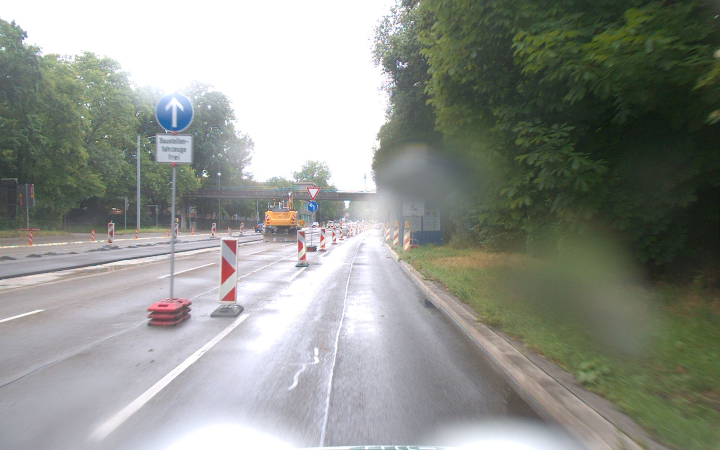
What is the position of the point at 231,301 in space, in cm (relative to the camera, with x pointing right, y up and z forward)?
(-230, -131, 1040)

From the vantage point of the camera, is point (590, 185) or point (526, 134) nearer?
point (526, 134)

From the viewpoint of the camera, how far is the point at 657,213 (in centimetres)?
983

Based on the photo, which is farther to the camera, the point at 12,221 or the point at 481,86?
the point at 12,221

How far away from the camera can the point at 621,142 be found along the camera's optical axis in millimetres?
11777

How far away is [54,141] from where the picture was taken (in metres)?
47.8

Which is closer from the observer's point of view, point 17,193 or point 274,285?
point 274,285

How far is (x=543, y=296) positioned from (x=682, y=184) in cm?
303

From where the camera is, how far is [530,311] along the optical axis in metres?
9.04

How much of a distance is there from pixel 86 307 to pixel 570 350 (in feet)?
27.6

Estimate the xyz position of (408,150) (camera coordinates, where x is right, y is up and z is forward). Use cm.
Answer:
(304, 479, 4322)

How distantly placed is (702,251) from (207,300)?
31.0 feet

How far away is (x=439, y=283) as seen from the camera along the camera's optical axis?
1490 cm

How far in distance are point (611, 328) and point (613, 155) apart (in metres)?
4.44

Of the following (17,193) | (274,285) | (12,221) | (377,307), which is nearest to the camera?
(377,307)

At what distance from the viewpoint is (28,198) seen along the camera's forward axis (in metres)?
44.7

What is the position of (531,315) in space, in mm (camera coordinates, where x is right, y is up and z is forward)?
(2331, -1272, 8548)

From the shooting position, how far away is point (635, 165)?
33.7 ft

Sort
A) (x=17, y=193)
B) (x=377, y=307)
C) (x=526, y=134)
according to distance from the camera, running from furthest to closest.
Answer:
(x=17, y=193) > (x=377, y=307) > (x=526, y=134)

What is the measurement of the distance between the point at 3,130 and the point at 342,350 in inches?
1740

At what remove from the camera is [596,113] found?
10630mm

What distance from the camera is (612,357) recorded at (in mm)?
6388

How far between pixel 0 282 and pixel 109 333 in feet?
29.6
